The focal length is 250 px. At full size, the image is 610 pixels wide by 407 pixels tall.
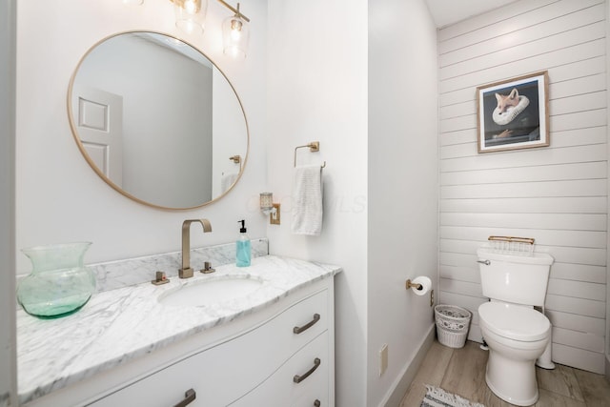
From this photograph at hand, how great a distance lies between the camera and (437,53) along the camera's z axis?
2.32 meters

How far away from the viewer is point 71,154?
35.5 inches

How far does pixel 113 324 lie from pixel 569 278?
262 centimetres

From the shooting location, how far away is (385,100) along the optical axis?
1.36 metres

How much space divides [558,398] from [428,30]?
270 centimetres

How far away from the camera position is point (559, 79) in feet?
6.00

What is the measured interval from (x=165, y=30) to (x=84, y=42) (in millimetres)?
346

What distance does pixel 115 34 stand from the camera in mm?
1015

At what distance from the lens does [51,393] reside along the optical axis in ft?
1.53

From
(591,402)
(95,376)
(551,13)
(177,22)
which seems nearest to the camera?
(95,376)

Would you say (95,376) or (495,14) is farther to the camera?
(495,14)

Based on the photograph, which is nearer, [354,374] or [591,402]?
[354,374]

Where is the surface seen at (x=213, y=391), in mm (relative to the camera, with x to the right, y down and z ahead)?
(-251, 518, 696)

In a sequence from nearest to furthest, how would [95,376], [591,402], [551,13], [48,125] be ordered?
[95,376]
[48,125]
[591,402]
[551,13]

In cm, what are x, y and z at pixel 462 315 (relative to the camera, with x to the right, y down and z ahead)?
(134, 95, 214)

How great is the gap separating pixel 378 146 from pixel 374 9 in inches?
26.4

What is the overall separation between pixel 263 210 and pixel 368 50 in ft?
3.34

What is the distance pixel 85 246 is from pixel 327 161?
104cm

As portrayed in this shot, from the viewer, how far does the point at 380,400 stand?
132 centimetres

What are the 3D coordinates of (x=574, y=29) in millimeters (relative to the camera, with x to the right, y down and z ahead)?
(1912, -1239, 1791)

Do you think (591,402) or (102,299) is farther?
(591,402)

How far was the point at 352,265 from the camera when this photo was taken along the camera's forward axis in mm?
1241

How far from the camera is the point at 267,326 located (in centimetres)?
86
